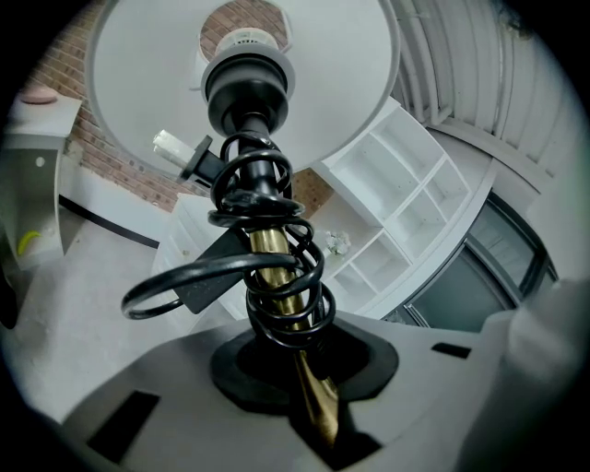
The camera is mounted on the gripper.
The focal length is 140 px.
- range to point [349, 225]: 1245 millimeters
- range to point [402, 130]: 632 millimeters
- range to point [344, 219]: 1292 millimeters
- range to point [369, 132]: 584 millimeters
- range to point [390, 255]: 854 millimeters
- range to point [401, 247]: 628 millimeters
